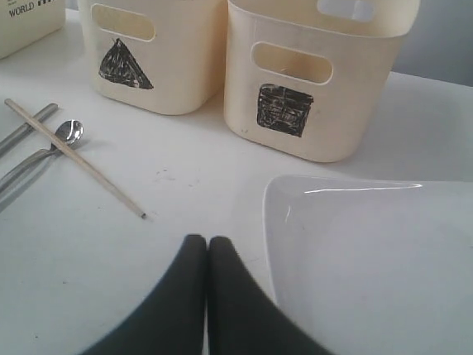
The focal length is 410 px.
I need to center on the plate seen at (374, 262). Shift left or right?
Right.
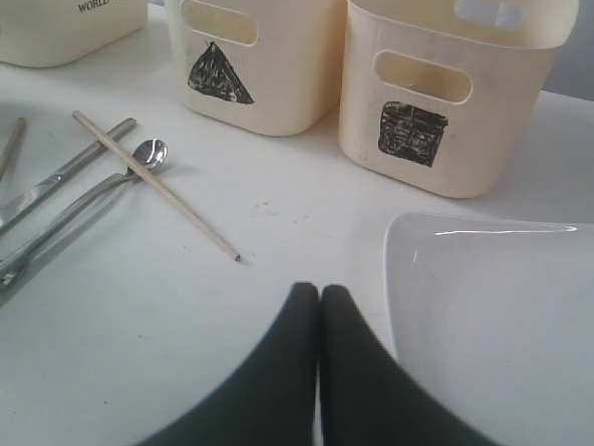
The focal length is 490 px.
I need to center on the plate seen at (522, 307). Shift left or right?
Right.
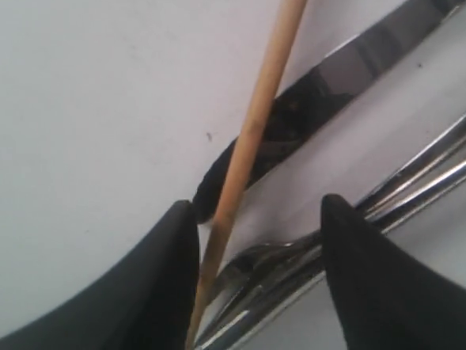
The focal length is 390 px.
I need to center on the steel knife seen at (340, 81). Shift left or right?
Right.
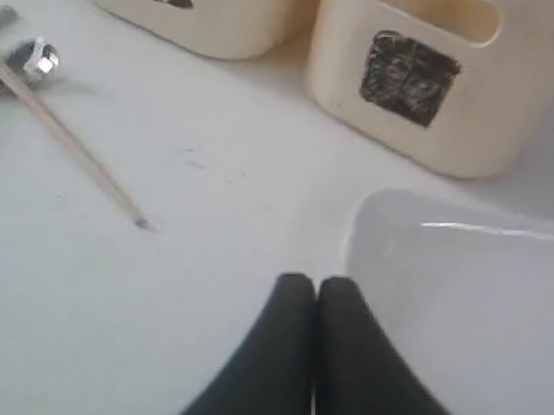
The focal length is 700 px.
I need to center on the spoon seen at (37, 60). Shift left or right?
Left.
